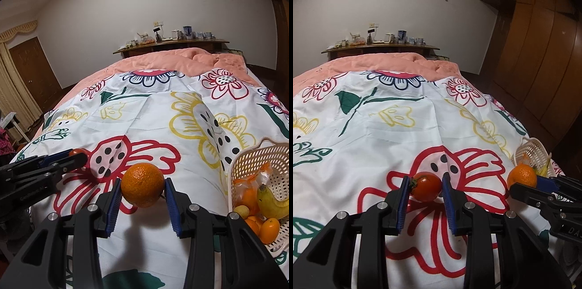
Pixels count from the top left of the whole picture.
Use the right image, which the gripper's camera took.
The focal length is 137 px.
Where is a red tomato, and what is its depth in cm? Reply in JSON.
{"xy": [426, 186], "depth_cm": 11.2}
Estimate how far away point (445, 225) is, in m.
0.126
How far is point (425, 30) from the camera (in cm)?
191.5
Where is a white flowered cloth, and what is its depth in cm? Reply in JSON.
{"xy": [386, 133], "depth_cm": 18.8}
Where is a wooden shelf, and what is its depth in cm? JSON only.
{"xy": [379, 48], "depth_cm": 171.6}
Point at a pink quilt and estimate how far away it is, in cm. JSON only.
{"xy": [386, 62], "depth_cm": 65.0}
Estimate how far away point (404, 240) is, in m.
0.101
